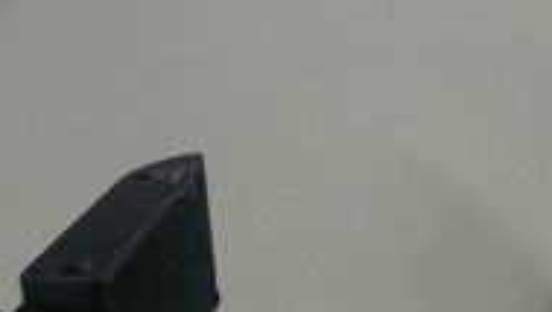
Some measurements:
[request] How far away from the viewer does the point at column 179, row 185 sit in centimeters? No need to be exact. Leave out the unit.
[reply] 9
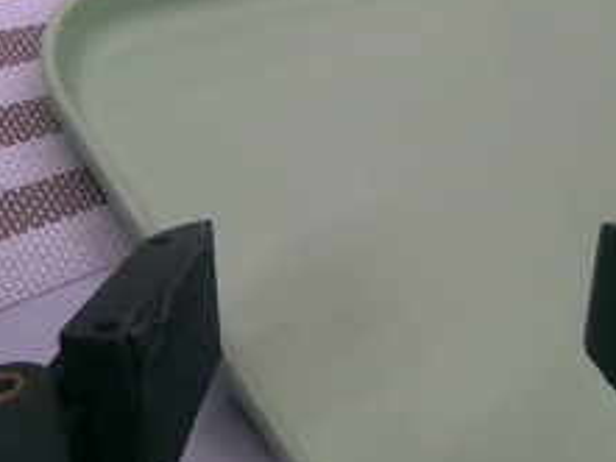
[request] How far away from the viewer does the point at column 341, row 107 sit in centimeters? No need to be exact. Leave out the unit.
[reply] 18
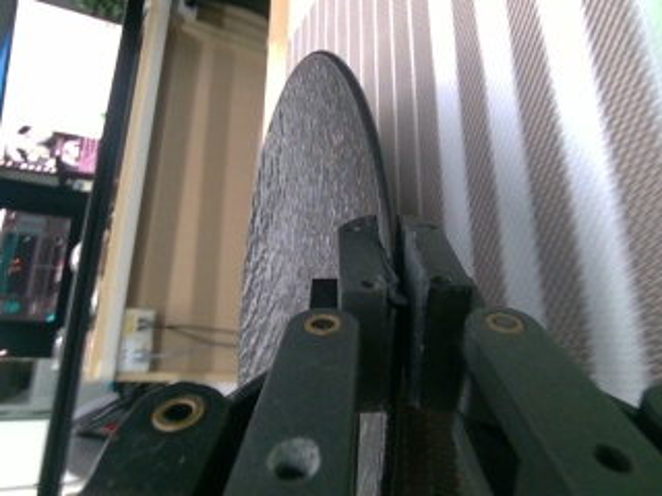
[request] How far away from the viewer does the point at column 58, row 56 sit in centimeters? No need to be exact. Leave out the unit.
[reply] 158
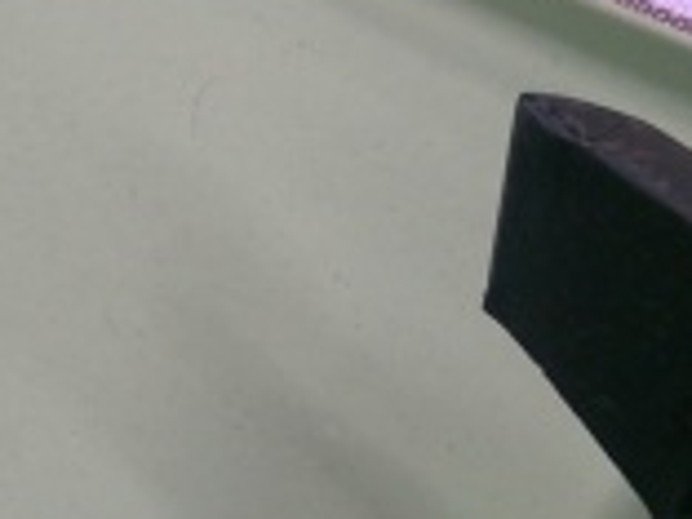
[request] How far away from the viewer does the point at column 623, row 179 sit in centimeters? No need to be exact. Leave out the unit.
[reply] 9
